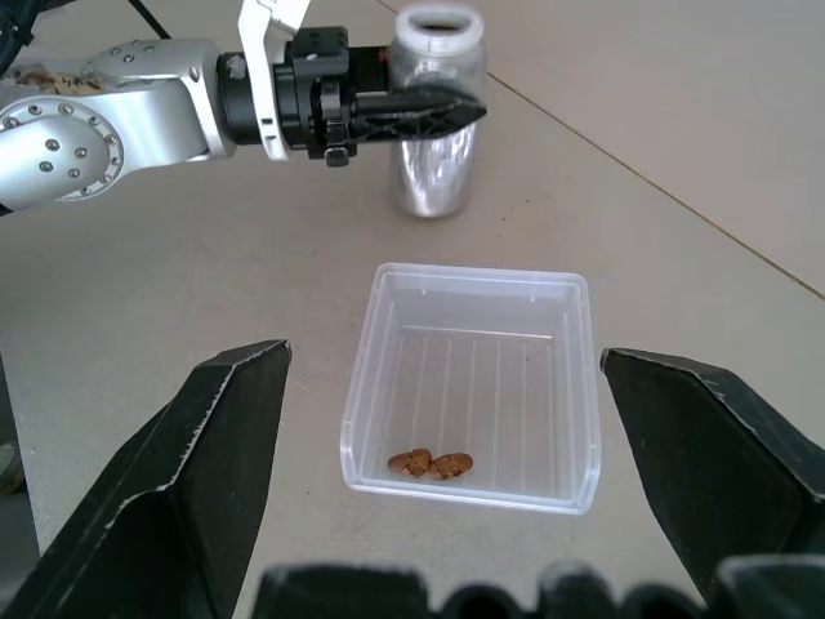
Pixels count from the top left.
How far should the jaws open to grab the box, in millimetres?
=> about 107 mm
